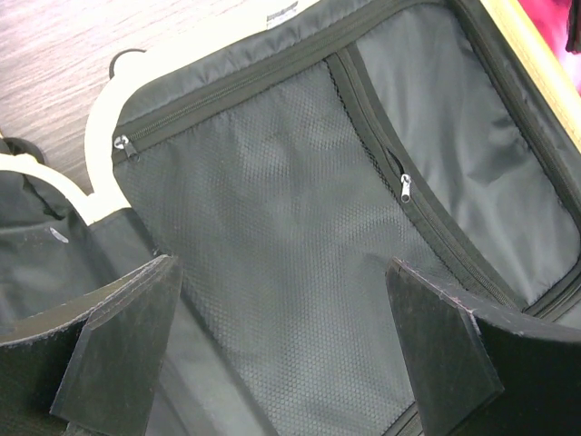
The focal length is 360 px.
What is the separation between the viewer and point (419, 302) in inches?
4.49

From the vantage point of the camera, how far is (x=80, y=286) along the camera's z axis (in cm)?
33.0

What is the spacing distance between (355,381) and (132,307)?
0.244 meters

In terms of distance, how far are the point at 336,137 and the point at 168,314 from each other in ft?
0.808

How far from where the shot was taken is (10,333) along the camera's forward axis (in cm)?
6.9

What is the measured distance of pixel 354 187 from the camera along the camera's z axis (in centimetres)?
33.4

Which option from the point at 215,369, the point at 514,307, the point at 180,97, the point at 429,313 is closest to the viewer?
the point at 429,313

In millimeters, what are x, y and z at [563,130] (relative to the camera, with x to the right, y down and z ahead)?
(257, -85, 333)

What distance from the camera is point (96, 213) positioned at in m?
0.249

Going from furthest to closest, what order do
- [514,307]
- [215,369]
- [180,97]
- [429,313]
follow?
[514,307] > [180,97] > [215,369] > [429,313]

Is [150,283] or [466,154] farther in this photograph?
[466,154]

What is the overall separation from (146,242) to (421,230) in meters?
0.246

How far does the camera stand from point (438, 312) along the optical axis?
101 mm

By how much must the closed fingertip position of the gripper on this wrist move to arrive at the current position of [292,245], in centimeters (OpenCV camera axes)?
(0.5, 0.4, 16.1)

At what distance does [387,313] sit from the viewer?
318 mm

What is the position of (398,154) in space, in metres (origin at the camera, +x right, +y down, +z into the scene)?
(0.104, -0.063, 0.343)

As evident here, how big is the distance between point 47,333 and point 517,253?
1.264 ft

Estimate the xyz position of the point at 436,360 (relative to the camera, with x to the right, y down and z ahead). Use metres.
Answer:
(0.042, 0.041, 0.102)

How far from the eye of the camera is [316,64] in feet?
1.058

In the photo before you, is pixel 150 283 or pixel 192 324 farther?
pixel 192 324

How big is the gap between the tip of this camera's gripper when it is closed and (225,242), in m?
0.149

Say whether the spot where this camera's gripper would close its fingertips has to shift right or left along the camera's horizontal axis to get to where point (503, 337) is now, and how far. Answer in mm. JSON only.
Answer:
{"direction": "right", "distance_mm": 46}

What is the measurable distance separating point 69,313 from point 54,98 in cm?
36.4

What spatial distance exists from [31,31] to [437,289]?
0.457 metres

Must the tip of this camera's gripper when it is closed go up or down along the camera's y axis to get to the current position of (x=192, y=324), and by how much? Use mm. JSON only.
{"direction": "down", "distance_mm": 56}

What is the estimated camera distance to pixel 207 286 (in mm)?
278

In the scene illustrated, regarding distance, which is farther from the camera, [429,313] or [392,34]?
[392,34]
